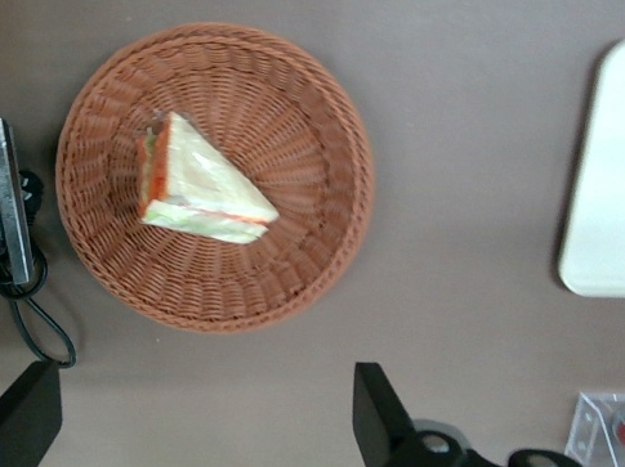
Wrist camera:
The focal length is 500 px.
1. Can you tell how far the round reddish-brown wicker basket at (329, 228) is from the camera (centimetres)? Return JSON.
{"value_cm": 49.1}
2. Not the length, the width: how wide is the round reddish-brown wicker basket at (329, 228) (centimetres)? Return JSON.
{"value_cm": 28.9}
